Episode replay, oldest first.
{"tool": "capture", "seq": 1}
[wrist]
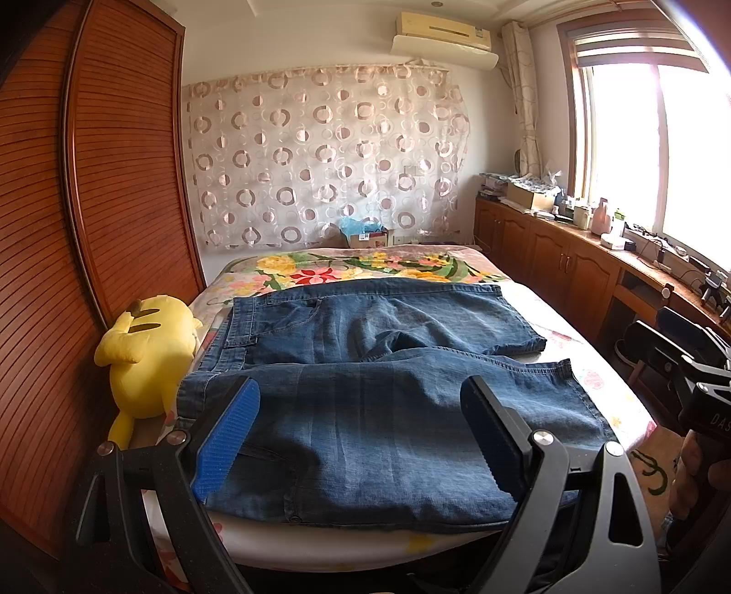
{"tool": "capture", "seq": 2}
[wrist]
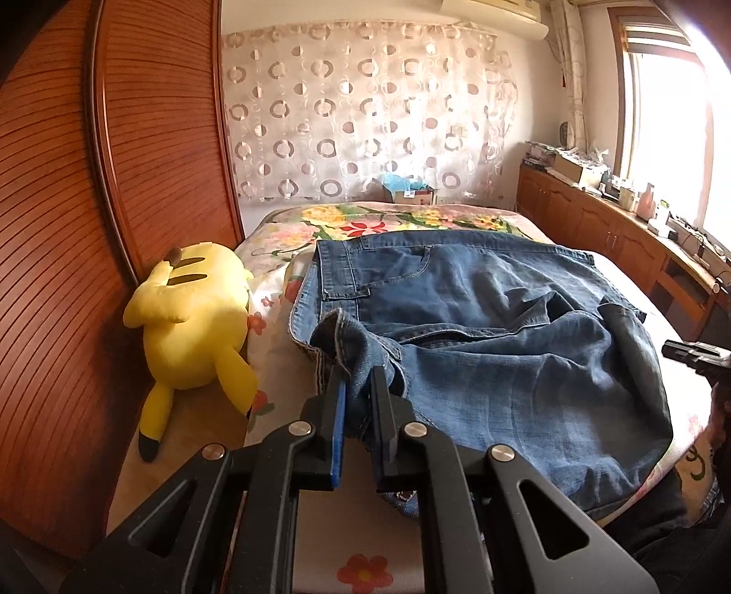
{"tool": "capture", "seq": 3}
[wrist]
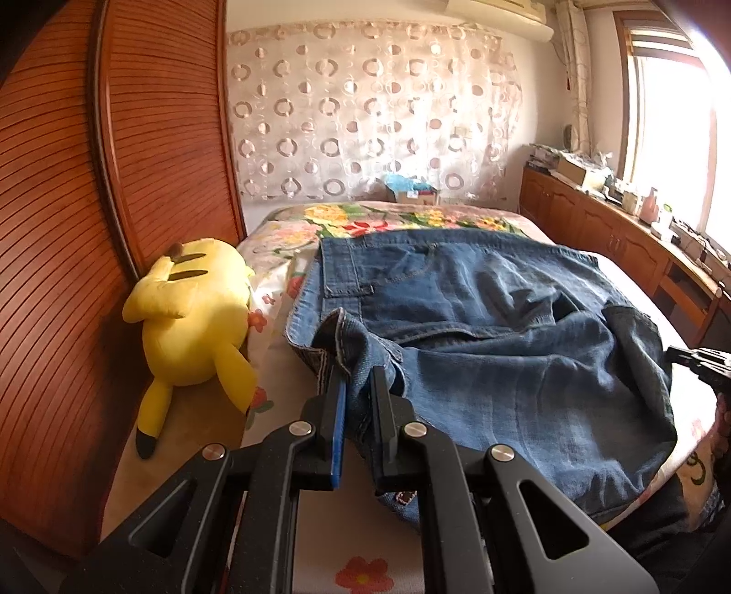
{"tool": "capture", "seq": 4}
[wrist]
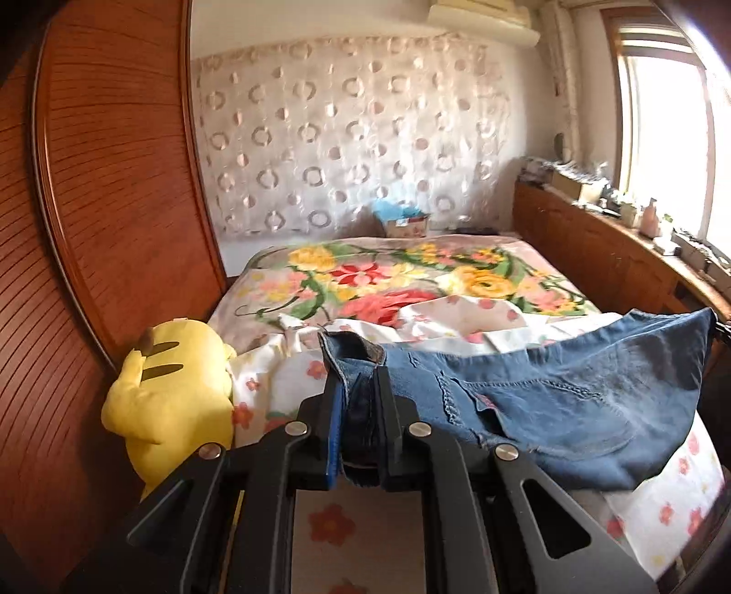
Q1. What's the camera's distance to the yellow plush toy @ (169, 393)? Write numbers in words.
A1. thirty-eight centimetres

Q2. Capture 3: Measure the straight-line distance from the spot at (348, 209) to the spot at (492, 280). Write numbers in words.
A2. one hundred eight centimetres

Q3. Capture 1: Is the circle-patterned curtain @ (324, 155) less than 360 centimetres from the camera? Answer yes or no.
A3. yes

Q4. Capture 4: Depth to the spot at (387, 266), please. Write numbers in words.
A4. one hundred sixteen centimetres

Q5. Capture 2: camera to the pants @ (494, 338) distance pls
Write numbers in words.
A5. twenty-three centimetres

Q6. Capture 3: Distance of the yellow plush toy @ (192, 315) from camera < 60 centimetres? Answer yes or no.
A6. yes

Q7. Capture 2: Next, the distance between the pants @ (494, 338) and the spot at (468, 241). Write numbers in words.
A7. twenty-six centimetres

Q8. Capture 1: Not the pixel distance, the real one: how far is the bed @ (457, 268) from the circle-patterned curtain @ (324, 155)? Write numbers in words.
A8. one hundred twenty-nine centimetres

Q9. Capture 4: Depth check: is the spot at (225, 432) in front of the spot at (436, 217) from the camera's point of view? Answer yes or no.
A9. yes

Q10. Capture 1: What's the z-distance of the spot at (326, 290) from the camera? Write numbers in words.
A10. fifty-four centimetres

